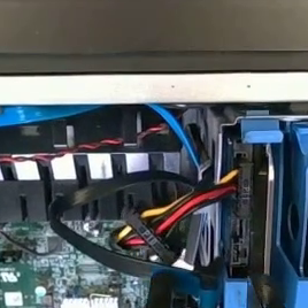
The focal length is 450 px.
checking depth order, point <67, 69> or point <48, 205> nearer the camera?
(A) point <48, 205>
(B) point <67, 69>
B
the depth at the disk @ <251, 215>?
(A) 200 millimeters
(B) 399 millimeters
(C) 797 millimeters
A
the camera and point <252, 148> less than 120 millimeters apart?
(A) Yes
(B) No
B
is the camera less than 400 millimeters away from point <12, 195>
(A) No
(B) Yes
B
